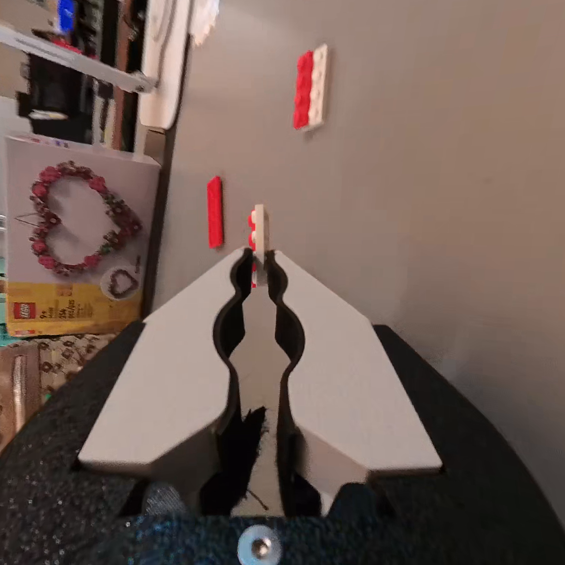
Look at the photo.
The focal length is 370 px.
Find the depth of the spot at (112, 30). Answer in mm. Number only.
1332

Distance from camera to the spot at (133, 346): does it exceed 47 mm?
Yes.

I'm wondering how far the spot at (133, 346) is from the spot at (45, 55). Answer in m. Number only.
0.371

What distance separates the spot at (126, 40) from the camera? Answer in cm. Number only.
132.9

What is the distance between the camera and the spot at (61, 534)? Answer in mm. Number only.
51

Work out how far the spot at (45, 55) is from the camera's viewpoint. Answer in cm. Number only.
32.5

